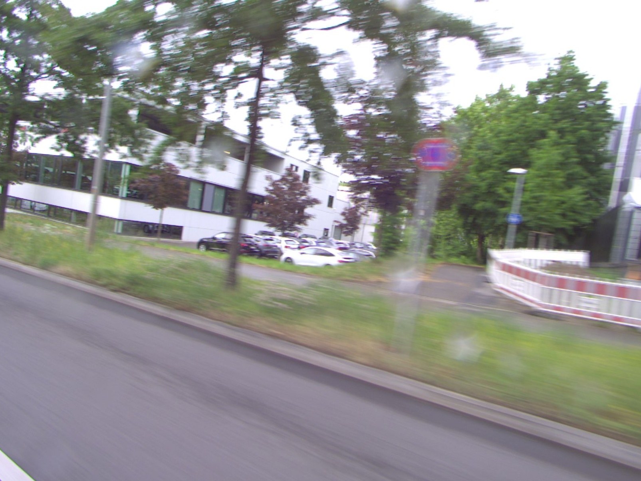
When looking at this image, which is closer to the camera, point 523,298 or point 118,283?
point 118,283

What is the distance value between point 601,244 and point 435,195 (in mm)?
7733

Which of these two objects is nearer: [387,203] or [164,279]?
[164,279]

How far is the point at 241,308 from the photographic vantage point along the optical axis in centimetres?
673

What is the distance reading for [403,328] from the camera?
6.27 m

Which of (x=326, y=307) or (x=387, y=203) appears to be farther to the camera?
(x=387, y=203)

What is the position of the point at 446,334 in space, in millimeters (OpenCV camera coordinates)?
(1958, 1400, 6018)

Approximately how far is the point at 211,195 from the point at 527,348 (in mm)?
34055

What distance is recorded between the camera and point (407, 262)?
56.2ft

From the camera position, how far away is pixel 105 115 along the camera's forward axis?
37.7ft

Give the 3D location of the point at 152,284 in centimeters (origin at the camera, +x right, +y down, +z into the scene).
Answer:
(-331, 84, 791)

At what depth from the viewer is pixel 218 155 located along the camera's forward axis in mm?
10423

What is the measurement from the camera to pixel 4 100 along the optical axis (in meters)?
14.0

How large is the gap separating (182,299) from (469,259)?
103 ft

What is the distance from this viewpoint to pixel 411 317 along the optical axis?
7.15 metres

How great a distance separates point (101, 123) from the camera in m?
13.5

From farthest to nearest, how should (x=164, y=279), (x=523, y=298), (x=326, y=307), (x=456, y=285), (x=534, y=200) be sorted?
(x=534, y=200), (x=456, y=285), (x=523, y=298), (x=164, y=279), (x=326, y=307)

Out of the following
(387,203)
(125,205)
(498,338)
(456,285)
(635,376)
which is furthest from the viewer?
(125,205)

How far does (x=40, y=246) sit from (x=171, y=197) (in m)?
11.2

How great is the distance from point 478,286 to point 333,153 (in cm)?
852

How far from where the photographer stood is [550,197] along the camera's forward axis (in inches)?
637

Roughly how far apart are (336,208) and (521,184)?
1712 inches

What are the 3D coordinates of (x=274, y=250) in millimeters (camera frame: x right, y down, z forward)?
(-3287, 709, 28631)
